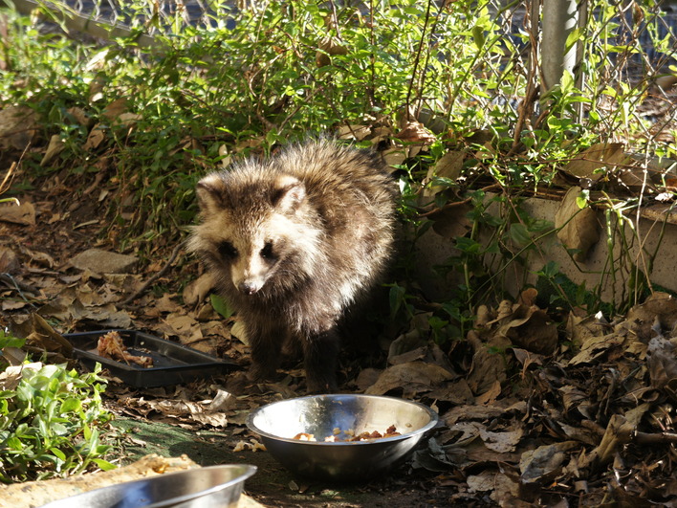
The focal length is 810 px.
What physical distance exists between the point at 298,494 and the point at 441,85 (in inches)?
116

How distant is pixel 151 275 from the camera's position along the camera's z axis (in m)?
5.71

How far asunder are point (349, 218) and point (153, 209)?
2.01m

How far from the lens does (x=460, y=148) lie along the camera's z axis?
190 inches

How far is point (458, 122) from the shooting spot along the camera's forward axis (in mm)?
4873

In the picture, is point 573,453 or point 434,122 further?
point 434,122

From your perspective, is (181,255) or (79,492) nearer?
(79,492)

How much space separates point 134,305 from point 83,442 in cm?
254

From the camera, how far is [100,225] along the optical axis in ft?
20.7

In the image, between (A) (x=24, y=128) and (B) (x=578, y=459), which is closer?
(B) (x=578, y=459)

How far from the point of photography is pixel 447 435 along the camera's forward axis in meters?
3.56

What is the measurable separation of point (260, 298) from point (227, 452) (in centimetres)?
96

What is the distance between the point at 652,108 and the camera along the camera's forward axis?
637 cm

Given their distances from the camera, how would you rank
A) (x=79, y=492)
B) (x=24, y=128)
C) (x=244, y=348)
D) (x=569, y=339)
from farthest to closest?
(x=24, y=128), (x=244, y=348), (x=569, y=339), (x=79, y=492)

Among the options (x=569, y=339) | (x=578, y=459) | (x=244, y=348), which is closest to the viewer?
(x=578, y=459)

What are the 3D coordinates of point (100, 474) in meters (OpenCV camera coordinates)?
(-0.81, 0.75, 2.74)

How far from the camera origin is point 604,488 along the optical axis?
2.87 m

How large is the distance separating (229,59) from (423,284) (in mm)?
2268

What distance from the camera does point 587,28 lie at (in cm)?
438

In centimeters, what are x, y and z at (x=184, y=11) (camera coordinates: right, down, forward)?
(-127, -199, 664)

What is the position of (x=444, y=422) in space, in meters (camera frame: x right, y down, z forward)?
(0.47, 0.75, 3.61)

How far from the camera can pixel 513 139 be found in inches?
178

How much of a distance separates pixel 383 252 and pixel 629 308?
1.39 m
